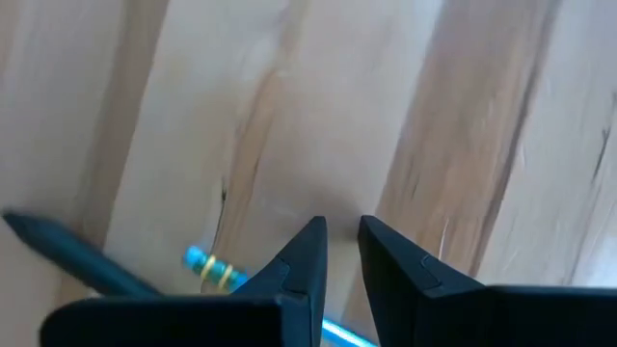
Operator: Taking leftward in the camera view as positive, is the sideways position of the blue pencil located at (208, 262) minus that of the gripper positive or negative?
A: negative
B: positive
Robot: B
Operator: If the photo were cut vertically halfway between the dark pencil located at (67, 253) and the blue pencil located at (208, 262), would the blue pencil located at (208, 262) be on the left or right piece?
A: right
B: left
Robot: A
Operator: If the gripper slid straight sideways into the dark pencil located at (67, 253), which side of the dark pencil located at (67, 253), as the camera sees it, would take the hit, left or right?
A: right
B: left
Robot: A
